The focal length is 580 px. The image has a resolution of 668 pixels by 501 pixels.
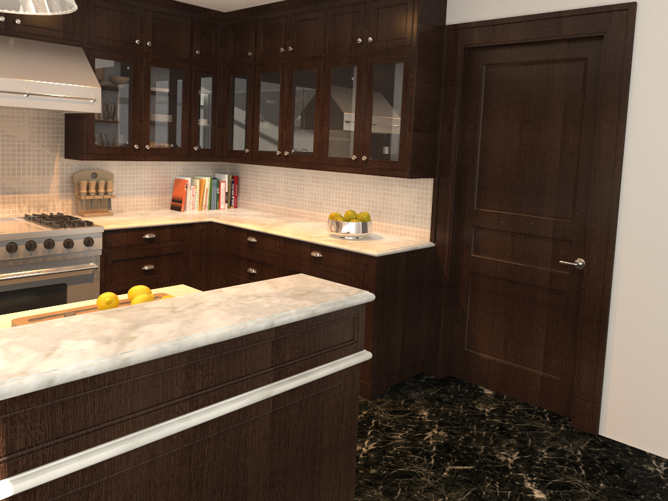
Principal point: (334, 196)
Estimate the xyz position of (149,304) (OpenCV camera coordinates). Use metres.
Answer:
(-0.49, 0.29, 1.52)

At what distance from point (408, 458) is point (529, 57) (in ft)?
7.74

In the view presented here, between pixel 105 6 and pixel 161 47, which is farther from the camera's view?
pixel 161 47

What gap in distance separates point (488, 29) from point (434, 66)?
0.39 metres

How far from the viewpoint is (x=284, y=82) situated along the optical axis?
439 centimetres

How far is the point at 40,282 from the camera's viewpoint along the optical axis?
3.65 m

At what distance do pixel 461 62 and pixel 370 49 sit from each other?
23.6 inches

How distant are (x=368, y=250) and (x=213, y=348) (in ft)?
7.10

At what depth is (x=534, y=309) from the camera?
3509 mm

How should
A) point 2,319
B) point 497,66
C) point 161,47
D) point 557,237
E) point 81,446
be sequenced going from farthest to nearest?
point 161,47, point 497,66, point 557,237, point 2,319, point 81,446

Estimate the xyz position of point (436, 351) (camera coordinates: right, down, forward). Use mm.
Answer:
(689, 1048, 3889)

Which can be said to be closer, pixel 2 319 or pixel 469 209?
pixel 2 319

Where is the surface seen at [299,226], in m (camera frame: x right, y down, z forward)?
(-0.26, 0.23, 4.33)

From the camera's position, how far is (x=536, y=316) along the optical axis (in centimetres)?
350

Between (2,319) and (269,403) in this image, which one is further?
(2,319)

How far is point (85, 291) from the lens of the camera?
3.87 m

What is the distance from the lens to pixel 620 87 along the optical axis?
9.96 feet

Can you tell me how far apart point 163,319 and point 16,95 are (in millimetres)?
2708

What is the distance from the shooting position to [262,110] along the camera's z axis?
4579 millimetres

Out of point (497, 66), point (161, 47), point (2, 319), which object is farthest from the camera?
point (161, 47)

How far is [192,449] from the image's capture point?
4.42 ft

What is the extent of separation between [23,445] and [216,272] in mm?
3505

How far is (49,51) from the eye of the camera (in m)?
3.80
